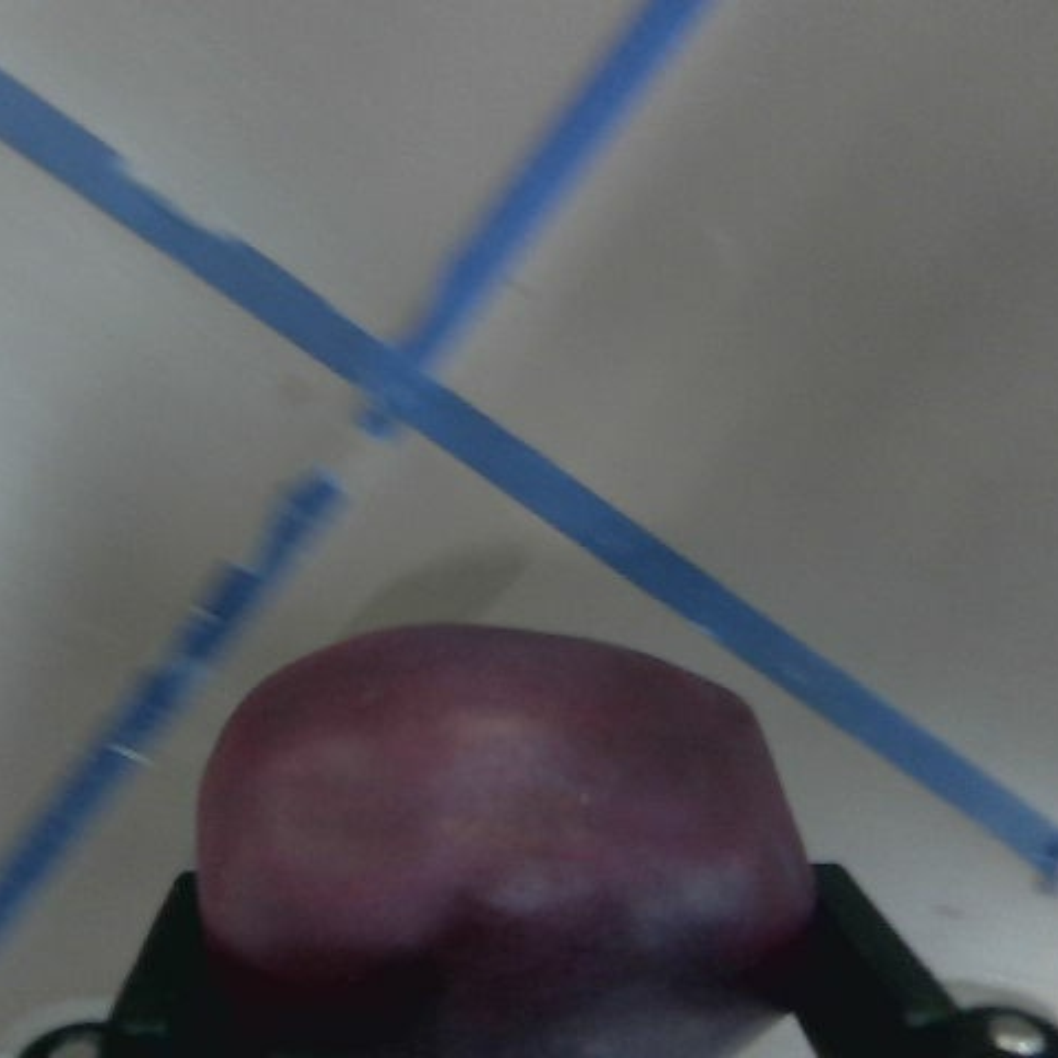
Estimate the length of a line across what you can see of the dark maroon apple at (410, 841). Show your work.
Physical size: about 8.2 cm
Edges: (199, 841), (799, 841)
Size in the image = 799 - 199 = 600 px
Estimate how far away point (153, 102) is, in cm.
17.5
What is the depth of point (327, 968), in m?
0.124
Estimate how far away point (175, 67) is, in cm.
17.4
